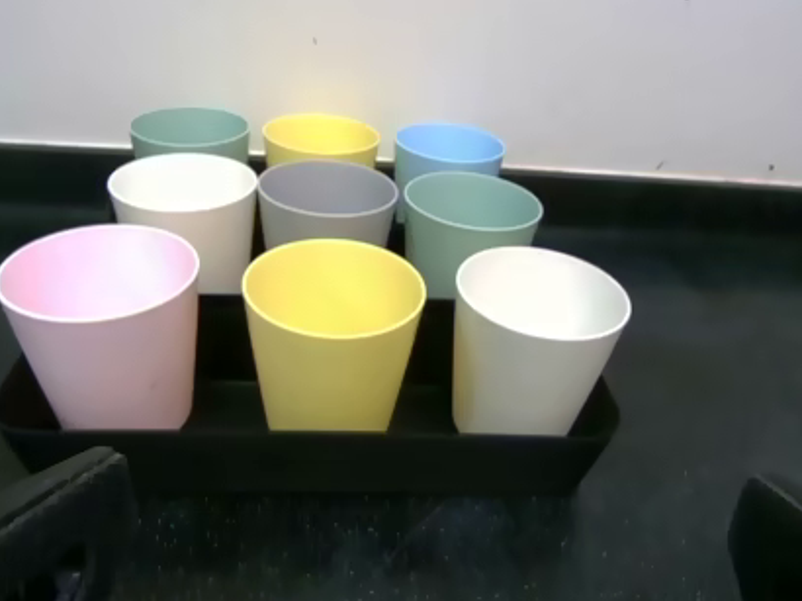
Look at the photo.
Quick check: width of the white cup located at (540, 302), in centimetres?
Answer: 7.0cm
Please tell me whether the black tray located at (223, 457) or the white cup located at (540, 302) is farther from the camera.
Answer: the white cup
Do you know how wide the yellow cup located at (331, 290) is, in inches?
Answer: 2.6in
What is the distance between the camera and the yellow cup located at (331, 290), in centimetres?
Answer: 31.4cm
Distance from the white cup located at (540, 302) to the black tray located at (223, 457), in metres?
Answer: 0.172m
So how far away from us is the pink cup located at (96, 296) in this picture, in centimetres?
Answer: 30.3cm
